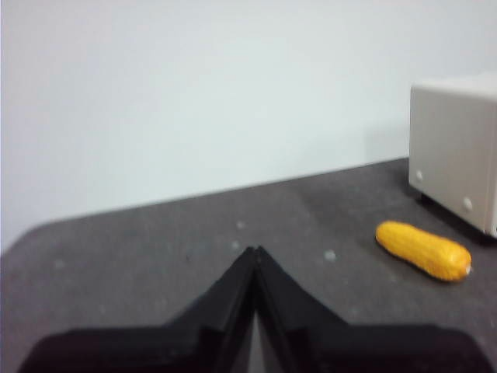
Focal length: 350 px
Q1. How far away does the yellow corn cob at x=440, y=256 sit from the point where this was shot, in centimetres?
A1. 39.8 cm

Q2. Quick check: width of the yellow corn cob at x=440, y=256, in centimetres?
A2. 4.2 cm

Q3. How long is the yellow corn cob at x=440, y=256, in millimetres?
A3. 124 mm

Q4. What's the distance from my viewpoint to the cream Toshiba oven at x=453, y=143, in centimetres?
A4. 47.9 cm

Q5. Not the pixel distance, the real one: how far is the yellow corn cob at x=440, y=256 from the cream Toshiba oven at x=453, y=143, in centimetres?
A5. 17.0 cm

